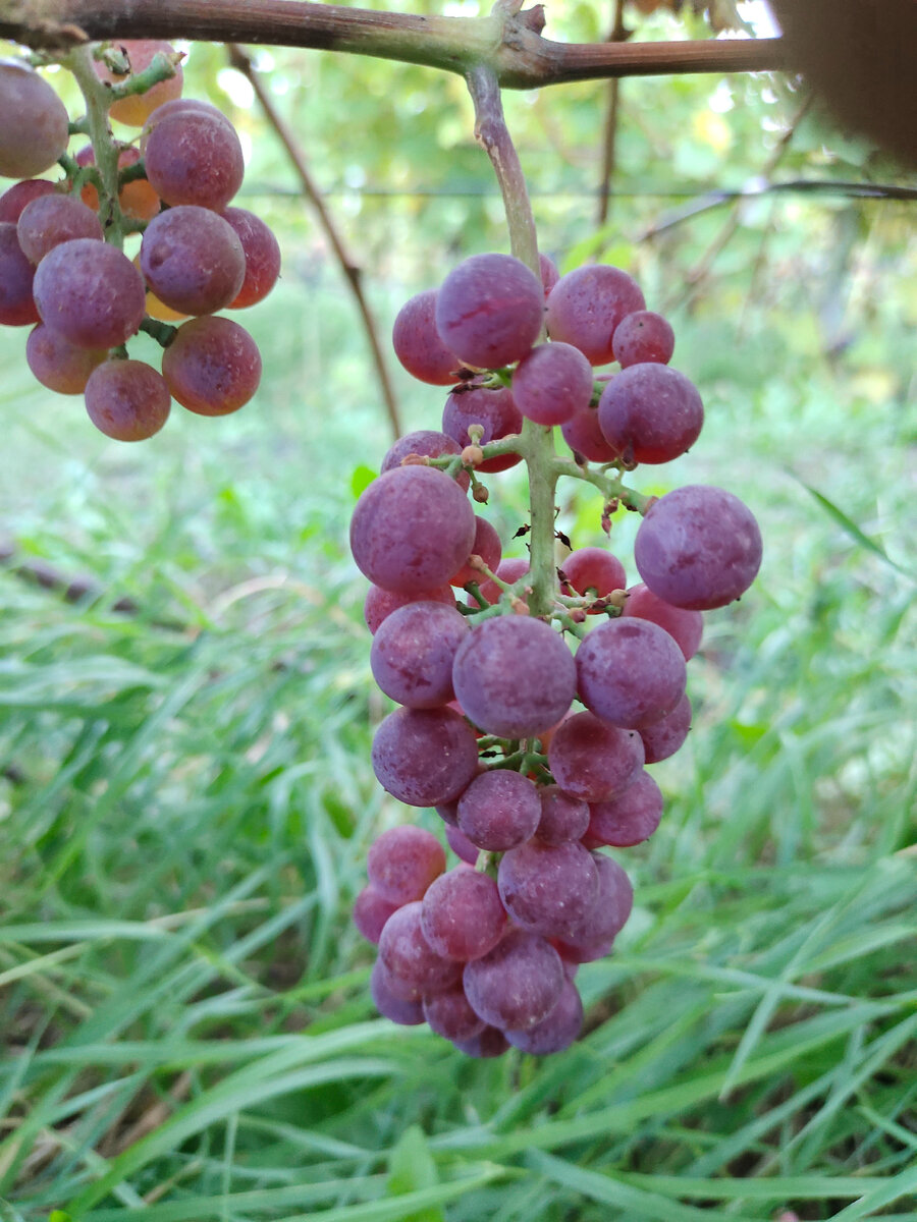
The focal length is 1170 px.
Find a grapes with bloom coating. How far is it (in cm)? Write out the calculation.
Location: (698, 548)
Edge pixels: (634, 557), (759, 538)
Size in the image = √((759 − 634)² + (557 − 538)²) = 126 px
Real size ≈ 1.7 cm
Distance from the camera = focal length × real size / size in the image = 1170 × 1.7 / 126 = 15.8 cm
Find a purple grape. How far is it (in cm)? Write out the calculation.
Location: (411, 530)
Edge pixels: (374, 582), (447, 477)
Size in the image = √((447 − 374)² + (582 − 477)²) = 128 px
Real size ≈ 1.7 cm
Distance from the camera = focal length × real size / size in the image = 1170 × 1.7 / 128 = 15.5 cm
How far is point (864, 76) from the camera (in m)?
0.13
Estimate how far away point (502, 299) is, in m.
0.15
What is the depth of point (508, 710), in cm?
14.9
